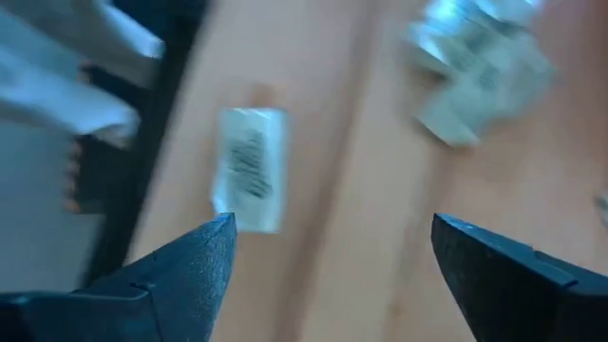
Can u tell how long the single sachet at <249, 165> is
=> Around 6.3 cm long.
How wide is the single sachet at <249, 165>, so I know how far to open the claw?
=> About 3.7 cm, judging by the image.
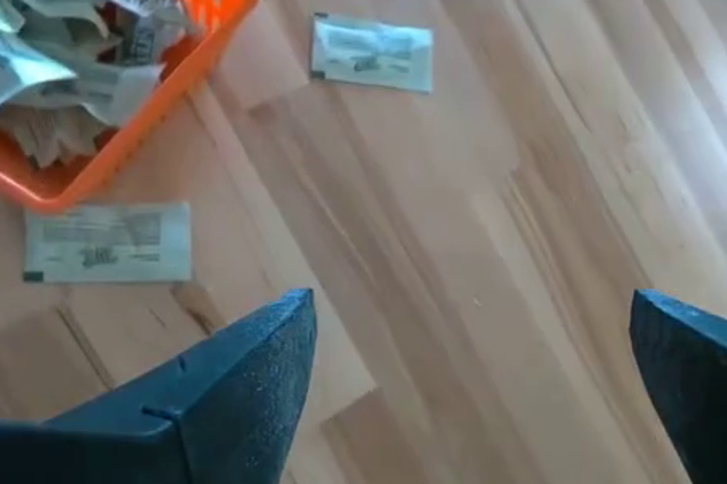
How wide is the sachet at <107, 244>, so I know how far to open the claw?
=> About 3.2 cm, judging by the image.
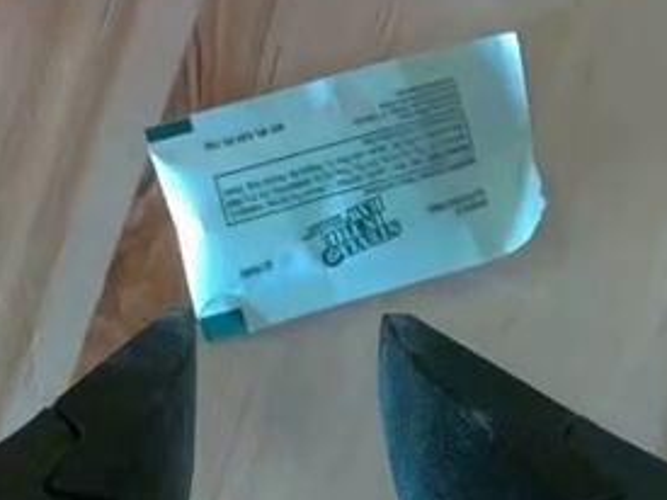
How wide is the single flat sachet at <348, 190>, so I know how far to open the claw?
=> About 3.5 cm, judging by the image.
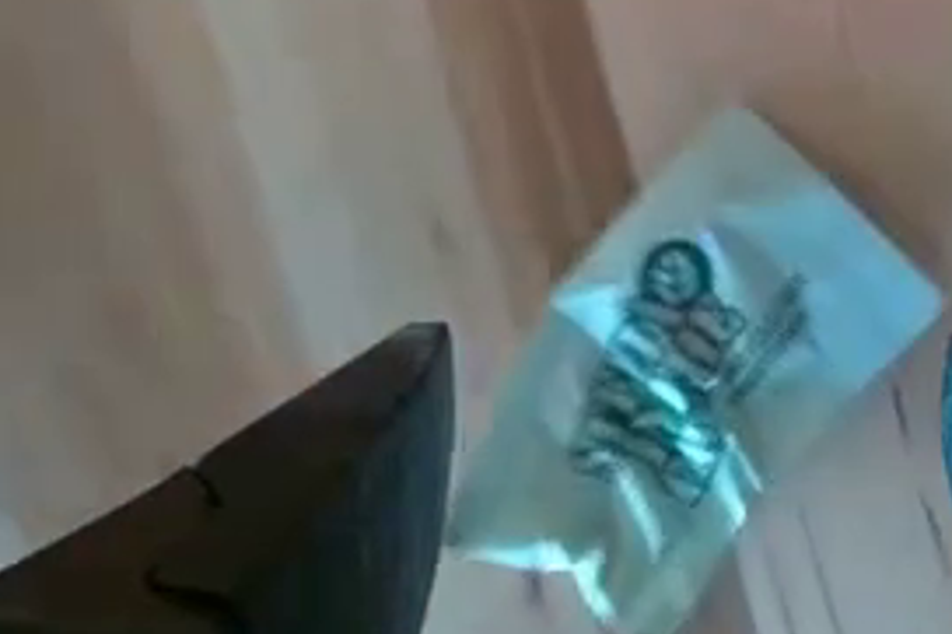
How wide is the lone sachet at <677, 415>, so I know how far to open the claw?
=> About 3.5 cm, judging by the image.
